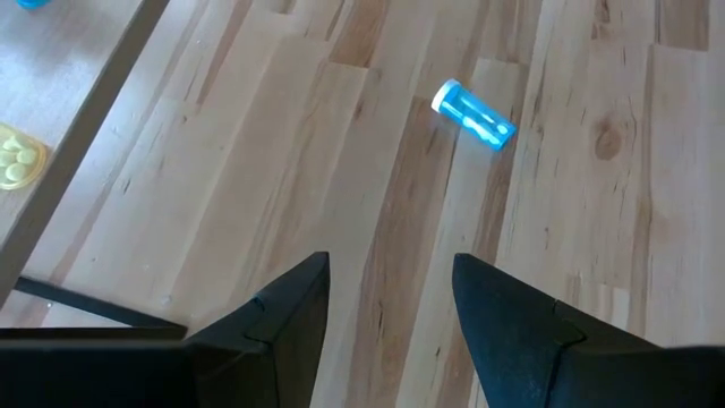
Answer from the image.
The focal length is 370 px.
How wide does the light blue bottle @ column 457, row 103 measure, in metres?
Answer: 0.022 metres
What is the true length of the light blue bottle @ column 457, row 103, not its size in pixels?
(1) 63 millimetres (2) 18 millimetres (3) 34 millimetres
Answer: (1)
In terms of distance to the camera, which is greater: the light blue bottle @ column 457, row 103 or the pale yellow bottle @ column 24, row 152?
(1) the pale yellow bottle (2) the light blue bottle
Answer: (2)
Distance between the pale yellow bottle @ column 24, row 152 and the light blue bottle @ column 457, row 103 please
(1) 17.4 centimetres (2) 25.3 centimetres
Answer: (2)
